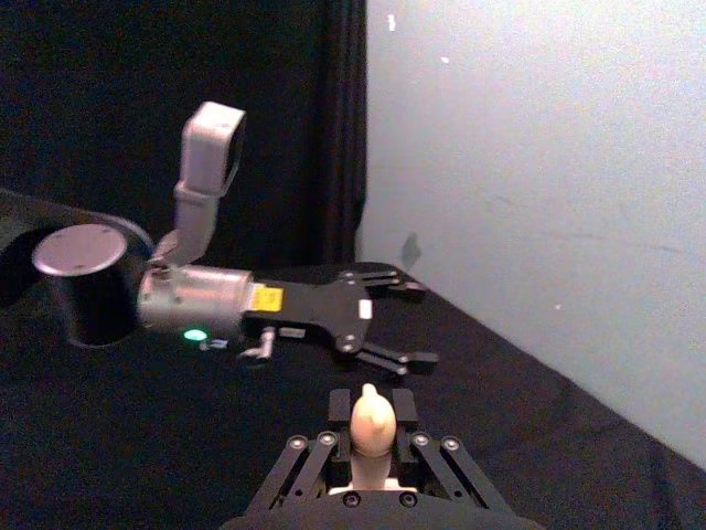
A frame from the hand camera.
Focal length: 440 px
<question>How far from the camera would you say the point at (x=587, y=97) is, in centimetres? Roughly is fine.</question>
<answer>Roughly 46 cm.</answer>
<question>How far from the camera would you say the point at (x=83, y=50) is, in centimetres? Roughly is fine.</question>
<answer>Roughly 73 cm.</answer>
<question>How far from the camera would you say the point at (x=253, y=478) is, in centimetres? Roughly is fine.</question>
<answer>Roughly 36 cm.</answer>
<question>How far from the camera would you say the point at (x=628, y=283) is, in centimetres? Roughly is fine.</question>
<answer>Roughly 44 cm.</answer>
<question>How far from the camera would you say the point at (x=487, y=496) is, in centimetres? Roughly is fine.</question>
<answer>Roughly 12 cm.</answer>
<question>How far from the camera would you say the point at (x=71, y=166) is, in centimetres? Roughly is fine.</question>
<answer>Roughly 77 cm.</answer>
